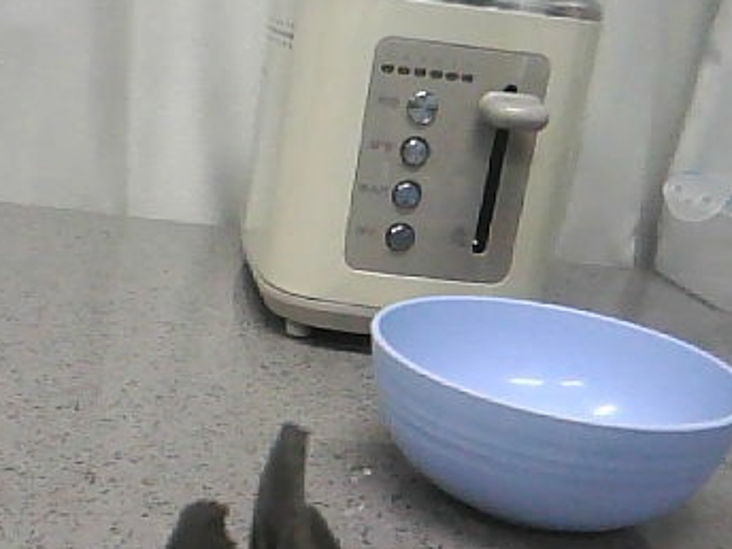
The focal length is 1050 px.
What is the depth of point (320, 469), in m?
0.394
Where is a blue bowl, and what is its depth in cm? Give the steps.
Location: (564, 420)
Edges: (376, 373), (720, 459)
Size in pixels = sqrt((720 - 376)**2 + (459 - 373)**2) = 355 px
Physical size ~ 11.3 cm
Distance from the camera = focal length * physical size / size in pixels = 1050 * 11.3 / 355 = 33.4 cm
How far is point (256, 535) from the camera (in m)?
0.105
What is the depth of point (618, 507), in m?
0.334
